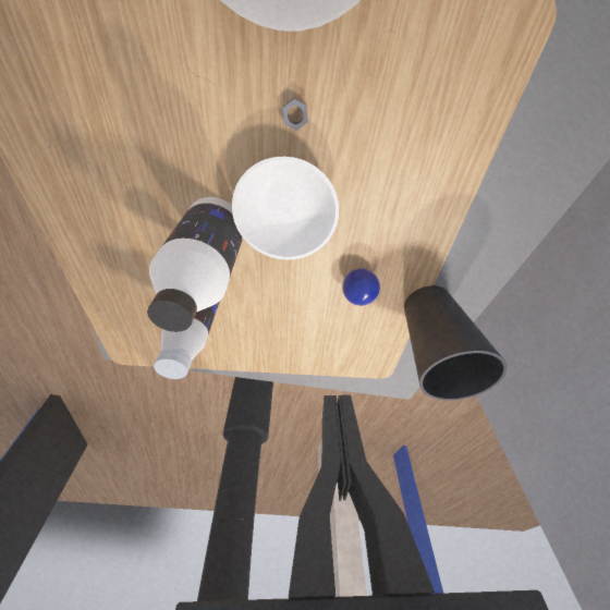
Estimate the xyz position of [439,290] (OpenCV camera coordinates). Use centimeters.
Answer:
(16.2, -1.8, 35.6)

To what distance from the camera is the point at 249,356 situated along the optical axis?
17.89 inches

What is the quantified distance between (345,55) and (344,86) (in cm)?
1.9

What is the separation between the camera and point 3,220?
1221 millimetres

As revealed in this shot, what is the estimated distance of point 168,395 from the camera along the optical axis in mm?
2072

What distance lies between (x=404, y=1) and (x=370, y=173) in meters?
0.114

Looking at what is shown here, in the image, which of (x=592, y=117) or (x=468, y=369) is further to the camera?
(x=468, y=369)

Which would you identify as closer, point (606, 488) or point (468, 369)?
point (468, 369)

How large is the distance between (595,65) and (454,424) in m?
2.569

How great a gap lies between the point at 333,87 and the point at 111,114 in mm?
186

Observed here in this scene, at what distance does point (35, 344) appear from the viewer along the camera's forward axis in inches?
67.82

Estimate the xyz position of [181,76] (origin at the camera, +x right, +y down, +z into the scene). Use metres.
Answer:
(-0.097, -0.178, 0.231)

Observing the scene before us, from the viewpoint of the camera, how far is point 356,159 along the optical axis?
10.65 inches

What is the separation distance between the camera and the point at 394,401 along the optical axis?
211.5cm

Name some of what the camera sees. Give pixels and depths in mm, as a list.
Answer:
- ball (361, 287): 318 mm
- bottle (194, 264): 218 mm
- nut (288, 119): 241 mm
- bowl (285, 208): 297 mm
- cup (444, 340): 290 mm

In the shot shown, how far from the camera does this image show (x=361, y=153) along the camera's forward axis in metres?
0.267

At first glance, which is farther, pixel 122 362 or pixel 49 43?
pixel 122 362

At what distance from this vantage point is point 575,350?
1.391 feet
